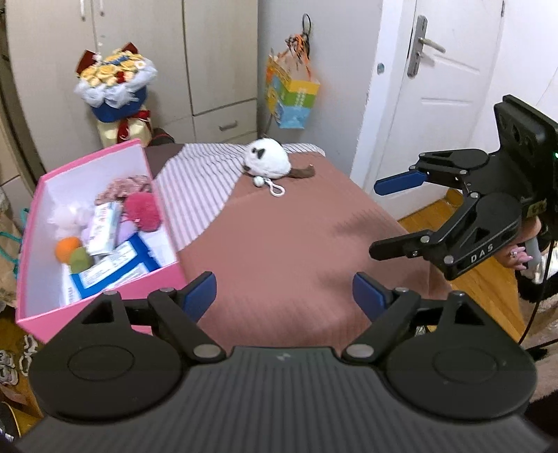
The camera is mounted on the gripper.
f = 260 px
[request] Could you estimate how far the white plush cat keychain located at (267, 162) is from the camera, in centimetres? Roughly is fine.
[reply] It's 45 cm away.
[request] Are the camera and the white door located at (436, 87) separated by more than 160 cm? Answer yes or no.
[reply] No
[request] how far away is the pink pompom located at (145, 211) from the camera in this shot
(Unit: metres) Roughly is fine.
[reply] That's 0.34 m.
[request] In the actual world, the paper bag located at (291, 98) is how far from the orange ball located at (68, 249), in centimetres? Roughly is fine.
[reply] They're about 76 cm apart.
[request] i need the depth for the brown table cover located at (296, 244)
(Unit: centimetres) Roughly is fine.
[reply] Somewhere near 38 cm.
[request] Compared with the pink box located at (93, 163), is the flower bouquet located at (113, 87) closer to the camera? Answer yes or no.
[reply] No
